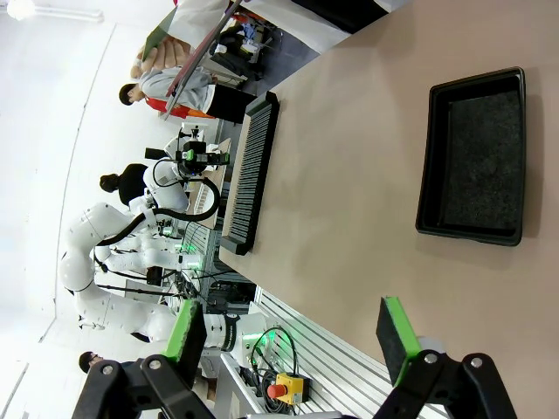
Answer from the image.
The spot at pixel (307, 53) or the spot at pixel (16, 174): which one is nearer the camera? The spot at pixel (307, 53).
Would you say the spot at pixel (345, 344) is behind the spot at pixel (426, 90), depth-wise, from the camera's view? Yes.
Depth reading at the spot at pixel (107, 91)? 4.18 metres.
